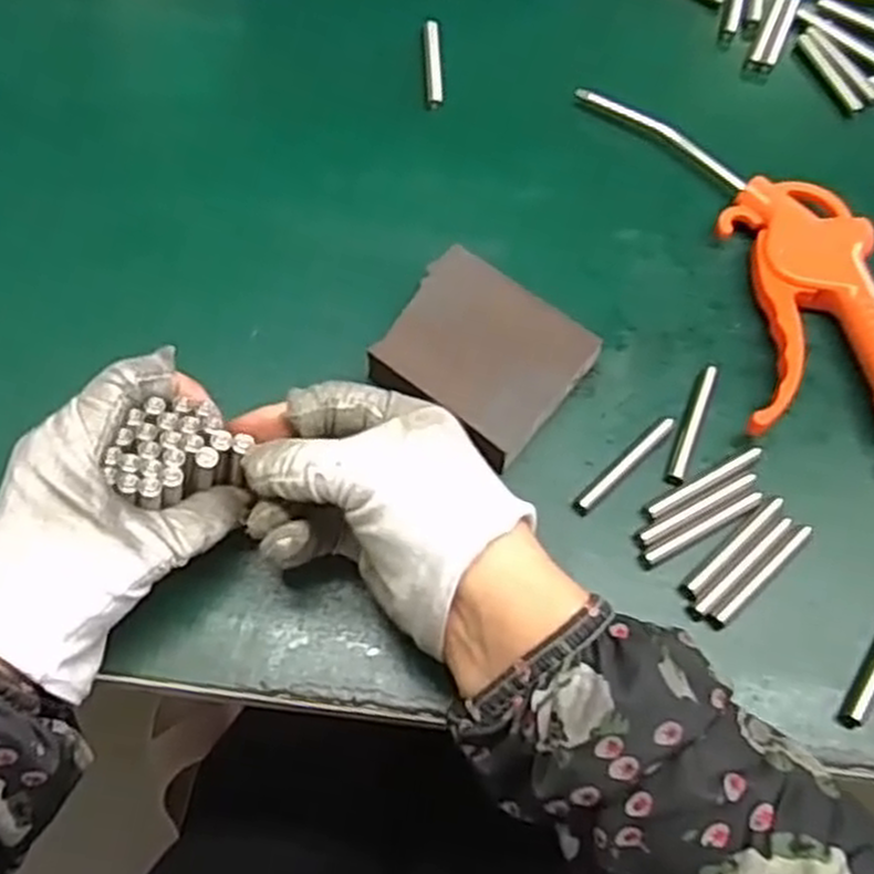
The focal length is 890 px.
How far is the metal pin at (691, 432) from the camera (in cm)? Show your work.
Edge pixels: (711, 364), (671, 485)
Physical size: about 5.5 cm
Apparent size = sqrt((711 - 671)^2 + (485 - 364)^2) = 127 px
Depth = focal length * physical size / apparent size = 890 * 5.5 / 127 = 38.5 cm
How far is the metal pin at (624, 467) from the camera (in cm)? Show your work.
Edge pixels: (576, 511), (673, 418)
Physical size: about 5.8 cm
Apparent size = sqrt((673 - 576)^2 + (511 - 418)^2) = 134 px
Depth = focal length * physical size / apparent size = 890 * 5.8 / 134 = 38.5 cm
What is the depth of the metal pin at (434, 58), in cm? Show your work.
Edge pixels: (431, 19), (435, 108)
Physical size: about 4.8 cm
Apparent size = sqrt((435 - 431)^2 + (108 - 19)^2) = 89 px
Depth = focal length * physical size / apparent size = 890 * 4.8 / 89 = 48.0 cm
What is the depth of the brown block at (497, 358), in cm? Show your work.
Edge pixels: (407, 302), (558, 409)
Physical size: about 8.0 cm
Apparent size = sqrt((558 - 407)^2 + (409 - 302)^2) = 185 px
Depth = focal length * physical size / apparent size = 890 * 8.0 / 185 = 38.5 cm
